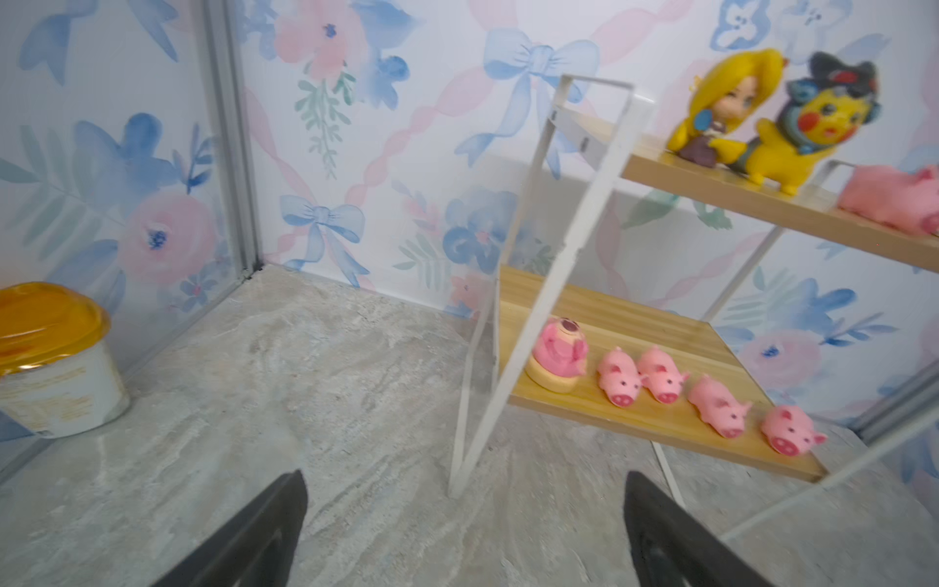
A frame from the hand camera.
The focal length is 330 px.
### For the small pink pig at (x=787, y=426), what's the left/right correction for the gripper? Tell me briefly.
Approximately 27.3 centimeters right.

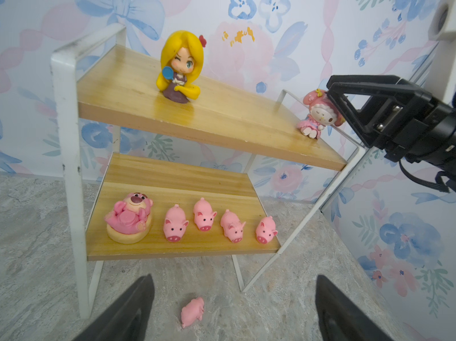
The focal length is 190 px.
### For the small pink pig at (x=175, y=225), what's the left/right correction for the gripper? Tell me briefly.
Approximately 7.9 centimeters left.

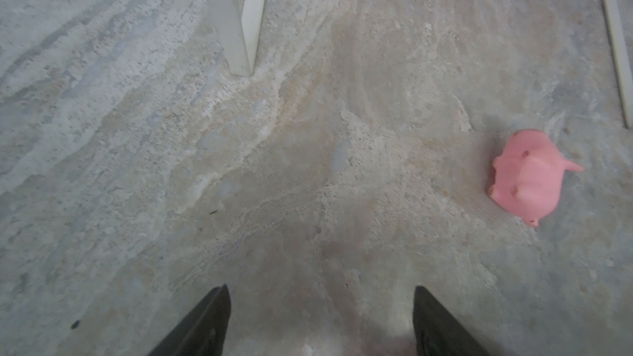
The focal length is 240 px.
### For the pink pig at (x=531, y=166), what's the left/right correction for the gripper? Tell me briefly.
Approximately 11.4 centimeters right.

